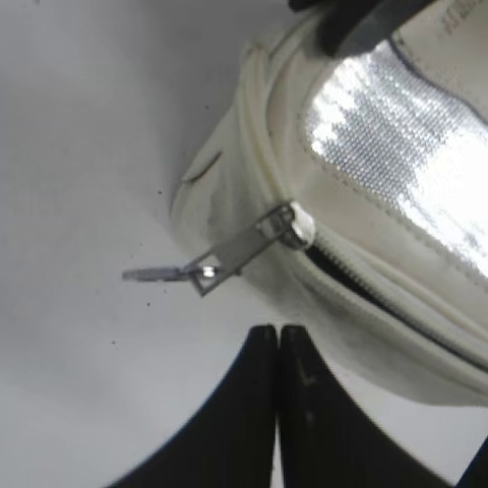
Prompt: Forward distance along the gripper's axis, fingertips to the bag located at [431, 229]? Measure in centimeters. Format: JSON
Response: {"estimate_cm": 2.4}

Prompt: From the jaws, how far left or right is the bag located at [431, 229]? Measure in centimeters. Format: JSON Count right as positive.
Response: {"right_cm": 4.0}

